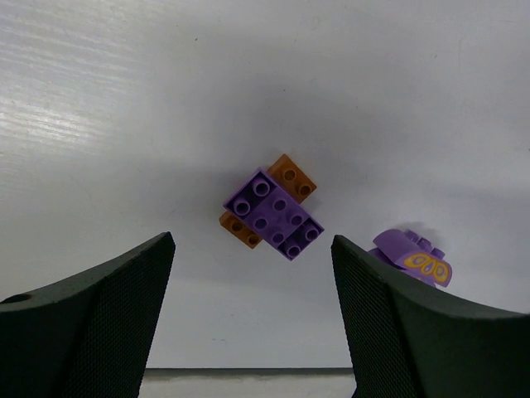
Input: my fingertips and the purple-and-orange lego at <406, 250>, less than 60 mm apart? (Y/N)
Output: N
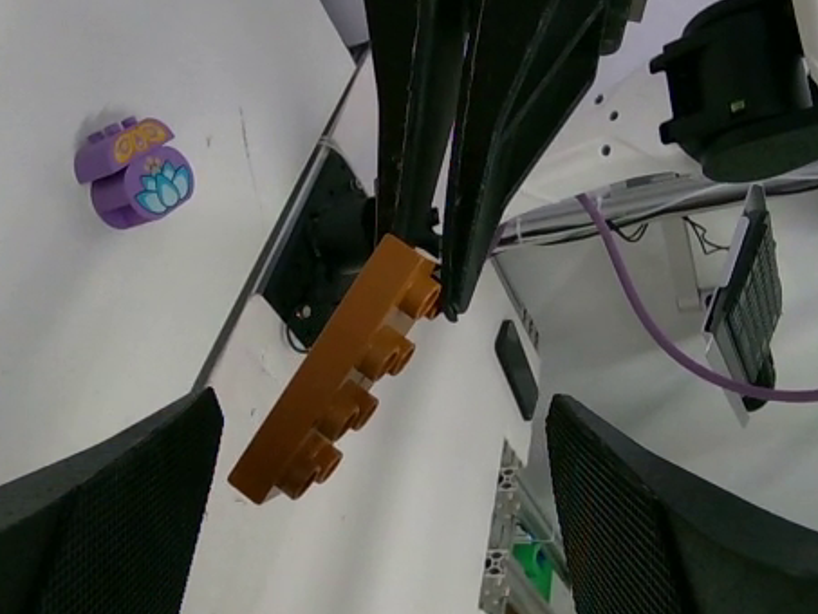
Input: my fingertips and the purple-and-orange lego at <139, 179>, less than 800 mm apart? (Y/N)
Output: Y
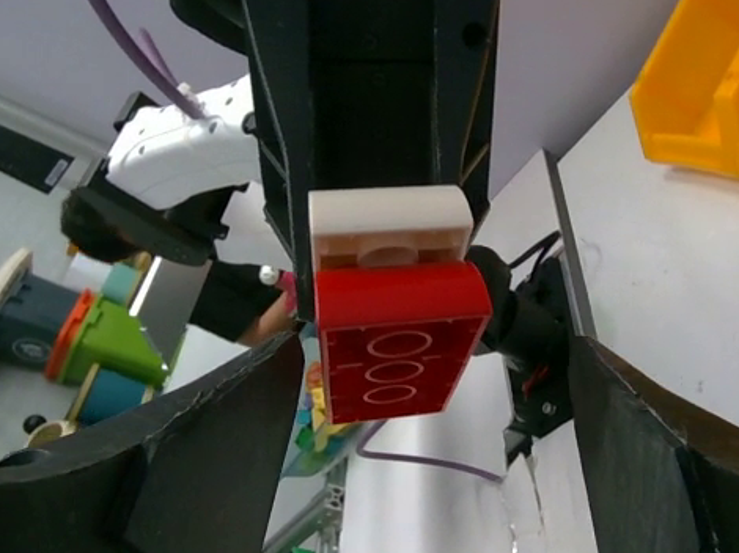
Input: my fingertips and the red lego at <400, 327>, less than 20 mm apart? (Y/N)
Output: N
